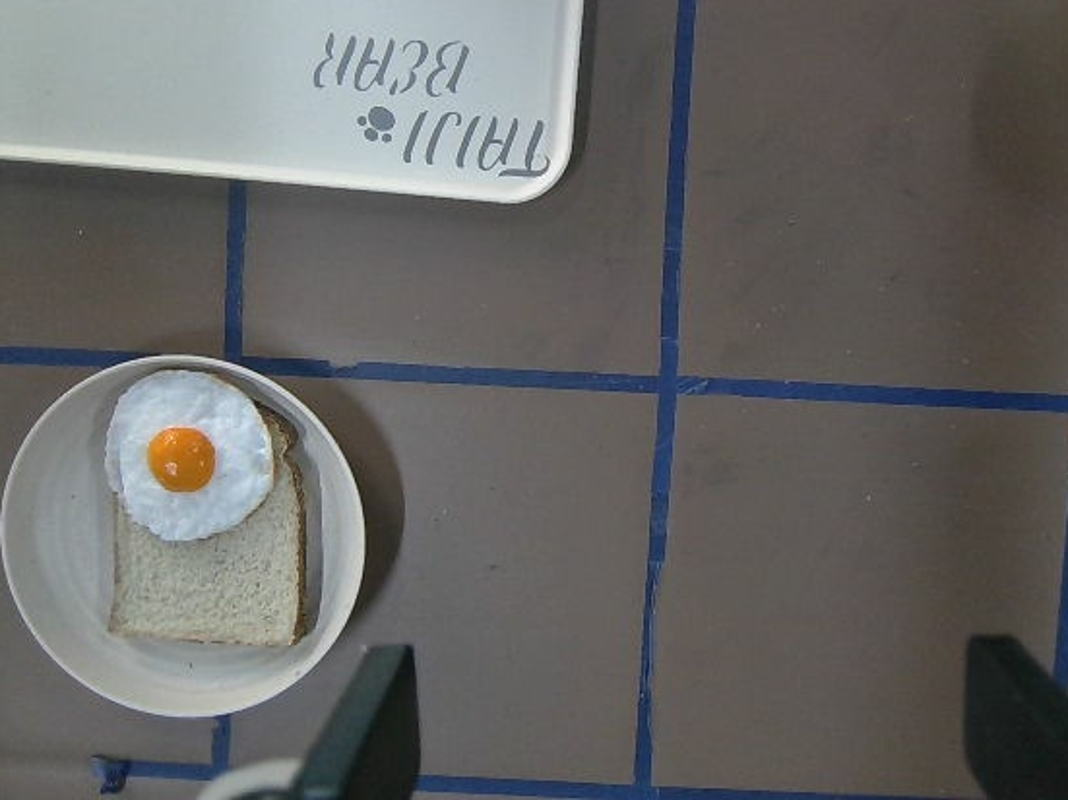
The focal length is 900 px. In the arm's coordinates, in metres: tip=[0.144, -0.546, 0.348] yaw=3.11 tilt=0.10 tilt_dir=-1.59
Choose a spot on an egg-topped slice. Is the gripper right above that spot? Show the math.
Egg-topped slice: pixel (190, 460)
Spot straight below the gripper: (643, 438)
Gap right in the picture ≈ -0.243 m
Gap up in the picture ≈ -0.004 m
Picture right, in the arm's axes = (cos(yaw), sin(yaw)) = (cos(3.11), sin(3.11)) = (-1.000, 0.032)
Picture up, in the arm's axes = (-sin(yaw), cos(yaw)) = (-0.032, -1.000)
Move = gap right × picture right + gap up × picture up = -0.243 × (-1.000, 0.032) + (-0.004) × (-0.032, -1.000) = (0.243, -0.004) m
Target = tip + move = (0.144, -0.546) + (0.243, -0.004) = (0.387, -0.550) m
Distance to move = √(0.243² + (-0.004)²) = 0.243 m
Lined up (within 0.02 m)? 0.243 ≥ 0.02, so no
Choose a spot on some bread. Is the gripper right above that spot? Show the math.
Bread: pixel (229, 585)
Spot straight below the gripper: (643, 438)
Gap right in the picture ≈ -0.232 m
Gap up in the picture ≈ -0.077 m
Picture right, in the arm's axes = (cos(yaw), sin(yaw)) = (cos(3.11), sin(3.11)) = (-1.000, 0.032)
Picture up, in the arm's axes = (-sin(yaw), cos(yaw)) = (-0.032, -1.000)
Move = gap right × picture right + gap up × picture up = -0.232 × (-1.000, 0.032) + (-0.077) × (-0.032, -1.000) = (0.234, 0.070) m
Target = tip + move = (0.144, -0.546) + (0.234, 0.070) = (0.378, -0.476) m
Distance to move = √(0.234² + 0.070²) = 0.244 m
Lined up (within 0.02 m)? 0.244 ≥ 0.02, so no
